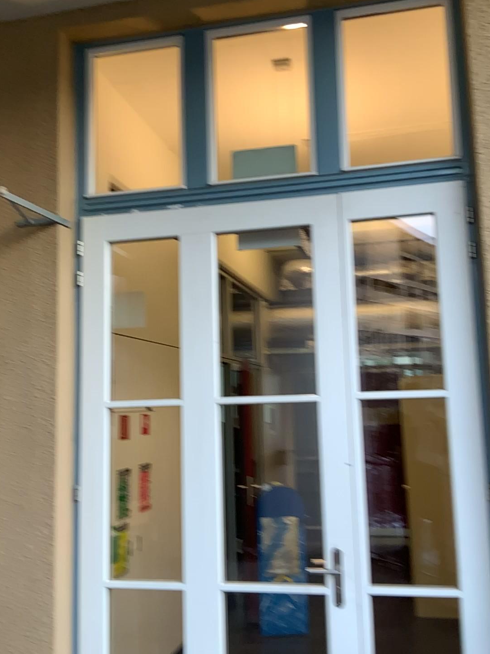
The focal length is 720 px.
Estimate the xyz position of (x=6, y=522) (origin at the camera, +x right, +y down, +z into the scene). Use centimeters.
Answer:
(-106, 87, 324)

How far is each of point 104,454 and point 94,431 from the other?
12cm

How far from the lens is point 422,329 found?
3.10 metres

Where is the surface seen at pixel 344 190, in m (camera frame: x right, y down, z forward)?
(0.44, -0.60, 3.15)

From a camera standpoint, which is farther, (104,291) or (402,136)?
(402,136)

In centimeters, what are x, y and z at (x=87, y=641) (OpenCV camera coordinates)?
(-68, 136, 317)

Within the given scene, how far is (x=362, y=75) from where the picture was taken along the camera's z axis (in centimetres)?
402

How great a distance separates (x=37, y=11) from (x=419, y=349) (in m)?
2.36

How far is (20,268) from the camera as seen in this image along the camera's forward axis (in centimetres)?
336

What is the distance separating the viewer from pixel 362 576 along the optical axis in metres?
2.96

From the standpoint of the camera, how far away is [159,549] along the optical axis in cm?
478

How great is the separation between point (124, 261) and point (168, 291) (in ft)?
1.10

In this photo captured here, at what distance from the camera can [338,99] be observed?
3.30 m

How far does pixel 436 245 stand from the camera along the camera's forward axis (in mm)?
3057

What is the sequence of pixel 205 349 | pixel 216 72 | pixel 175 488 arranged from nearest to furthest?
pixel 205 349, pixel 216 72, pixel 175 488

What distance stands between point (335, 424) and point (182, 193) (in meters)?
1.28

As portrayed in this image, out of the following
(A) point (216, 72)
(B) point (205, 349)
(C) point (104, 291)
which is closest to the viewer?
(B) point (205, 349)

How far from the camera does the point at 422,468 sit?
3.00 metres

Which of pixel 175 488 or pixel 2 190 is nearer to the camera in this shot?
pixel 2 190

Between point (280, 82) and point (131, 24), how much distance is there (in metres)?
1.15

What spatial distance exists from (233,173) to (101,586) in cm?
195

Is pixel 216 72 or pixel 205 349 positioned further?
pixel 216 72

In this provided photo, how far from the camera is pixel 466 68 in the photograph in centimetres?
294
